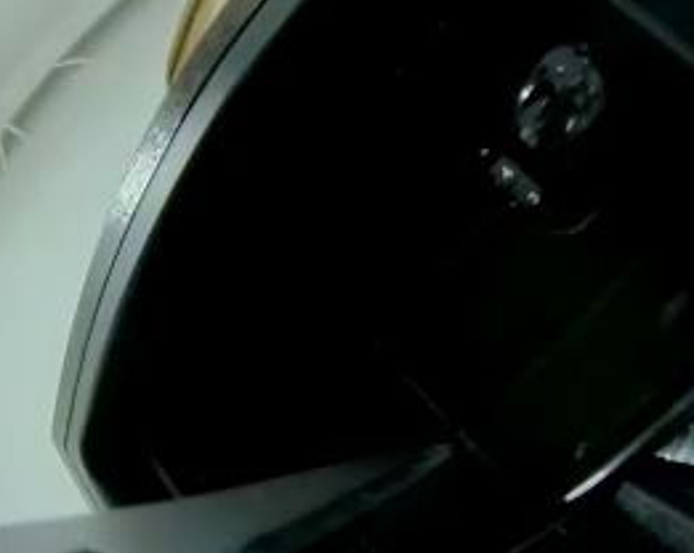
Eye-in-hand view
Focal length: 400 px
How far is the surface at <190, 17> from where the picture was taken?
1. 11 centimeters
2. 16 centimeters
2
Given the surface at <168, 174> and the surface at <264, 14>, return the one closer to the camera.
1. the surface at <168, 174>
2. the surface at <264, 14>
2
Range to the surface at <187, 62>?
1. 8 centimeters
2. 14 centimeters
2
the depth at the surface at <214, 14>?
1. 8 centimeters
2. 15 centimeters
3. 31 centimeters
2
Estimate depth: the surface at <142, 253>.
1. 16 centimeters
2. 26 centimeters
1
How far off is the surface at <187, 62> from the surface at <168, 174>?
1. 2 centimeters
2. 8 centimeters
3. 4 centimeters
3
